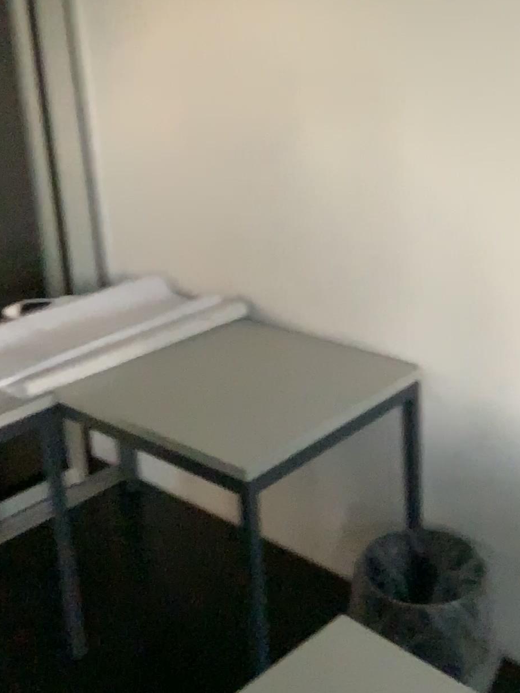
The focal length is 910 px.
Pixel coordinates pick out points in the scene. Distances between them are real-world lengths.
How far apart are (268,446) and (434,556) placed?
0.65m

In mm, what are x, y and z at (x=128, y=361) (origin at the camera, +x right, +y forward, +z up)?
(-324, 2292, -35)

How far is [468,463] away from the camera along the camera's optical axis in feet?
7.20

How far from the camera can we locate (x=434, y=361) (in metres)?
2.17

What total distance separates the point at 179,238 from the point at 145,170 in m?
0.23

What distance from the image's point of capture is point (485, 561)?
7.38 ft

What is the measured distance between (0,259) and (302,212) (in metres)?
1.16

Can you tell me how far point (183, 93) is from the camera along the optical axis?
2.51 metres

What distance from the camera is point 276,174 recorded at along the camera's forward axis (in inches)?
92.4

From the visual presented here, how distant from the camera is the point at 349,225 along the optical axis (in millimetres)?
2228

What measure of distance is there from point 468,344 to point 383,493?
56 centimetres

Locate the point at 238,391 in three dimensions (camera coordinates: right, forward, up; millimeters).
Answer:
(-48, 2121, -102)

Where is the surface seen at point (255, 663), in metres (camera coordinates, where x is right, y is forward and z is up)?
(-0.01, 2.23, -0.74)

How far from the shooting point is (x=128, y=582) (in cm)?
270

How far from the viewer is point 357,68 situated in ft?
6.75

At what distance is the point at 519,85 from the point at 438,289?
514 mm

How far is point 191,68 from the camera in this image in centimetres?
245
